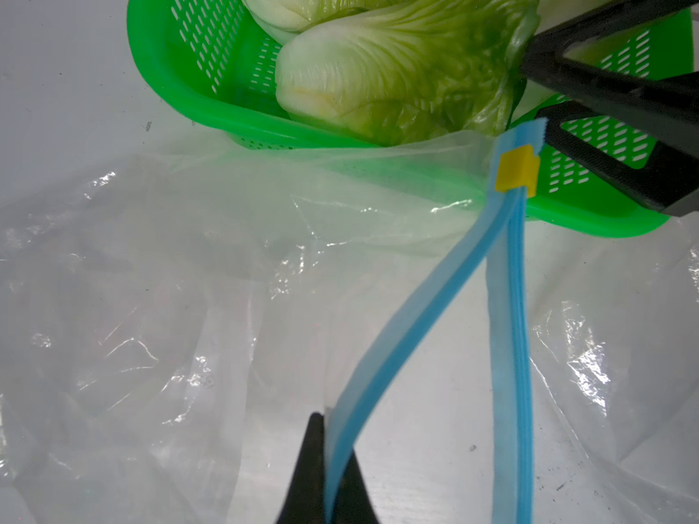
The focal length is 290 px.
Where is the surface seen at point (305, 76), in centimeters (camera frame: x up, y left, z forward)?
(12.6, 3.3, 20.8)

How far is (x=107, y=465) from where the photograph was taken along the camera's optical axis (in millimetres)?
204

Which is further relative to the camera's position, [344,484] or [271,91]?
[271,91]

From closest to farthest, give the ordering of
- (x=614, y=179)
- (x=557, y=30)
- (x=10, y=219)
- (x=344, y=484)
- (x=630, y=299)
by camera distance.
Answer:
(x=344, y=484), (x=557, y=30), (x=614, y=179), (x=10, y=219), (x=630, y=299)

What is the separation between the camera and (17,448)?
0.19 m

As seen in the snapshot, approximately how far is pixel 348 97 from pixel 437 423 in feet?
0.82

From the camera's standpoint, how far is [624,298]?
0.31 m

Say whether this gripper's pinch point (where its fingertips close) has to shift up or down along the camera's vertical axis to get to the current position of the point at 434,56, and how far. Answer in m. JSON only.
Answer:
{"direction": "up", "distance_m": 0.156}

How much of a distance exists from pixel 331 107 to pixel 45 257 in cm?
25.3

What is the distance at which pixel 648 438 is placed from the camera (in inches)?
11.55

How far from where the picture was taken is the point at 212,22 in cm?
22.2

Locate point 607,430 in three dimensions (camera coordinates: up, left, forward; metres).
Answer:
(-0.139, -0.226, 0.287)

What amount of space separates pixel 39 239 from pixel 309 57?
0.25 m

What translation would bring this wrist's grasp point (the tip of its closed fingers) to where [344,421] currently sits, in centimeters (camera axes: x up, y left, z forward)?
(0.6, -0.7, -1.1)

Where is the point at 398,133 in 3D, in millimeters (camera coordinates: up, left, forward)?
(75, -29, 186)

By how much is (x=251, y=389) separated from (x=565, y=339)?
0.28 meters

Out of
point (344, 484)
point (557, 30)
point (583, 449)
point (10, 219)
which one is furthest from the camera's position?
point (583, 449)

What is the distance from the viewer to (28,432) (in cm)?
19.6

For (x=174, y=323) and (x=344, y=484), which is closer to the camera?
(x=344, y=484)

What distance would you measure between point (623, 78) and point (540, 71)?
0.03 metres

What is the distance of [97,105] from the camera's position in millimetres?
239

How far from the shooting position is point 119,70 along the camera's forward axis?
247 millimetres

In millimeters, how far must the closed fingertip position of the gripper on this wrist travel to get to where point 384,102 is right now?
172

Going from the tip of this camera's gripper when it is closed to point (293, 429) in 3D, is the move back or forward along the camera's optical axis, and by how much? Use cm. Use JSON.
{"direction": "forward", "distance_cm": 13.9}

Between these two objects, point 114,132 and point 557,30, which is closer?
point 557,30

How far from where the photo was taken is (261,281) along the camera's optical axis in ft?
0.80

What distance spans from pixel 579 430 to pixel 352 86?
329 mm
